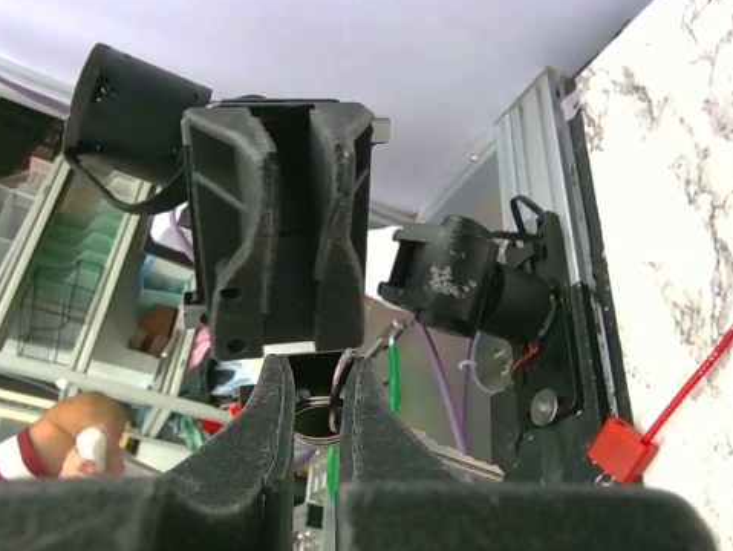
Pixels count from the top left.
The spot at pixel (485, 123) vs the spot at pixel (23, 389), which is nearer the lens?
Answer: the spot at pixel (485, 123)
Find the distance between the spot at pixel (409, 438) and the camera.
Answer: 9.0 centimeters
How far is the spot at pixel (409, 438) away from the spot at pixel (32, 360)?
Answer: 224.7 centimeters
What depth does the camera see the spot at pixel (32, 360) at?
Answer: 200.7 centimeters
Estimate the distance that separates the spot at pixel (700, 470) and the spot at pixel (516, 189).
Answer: 36.1 centimeters
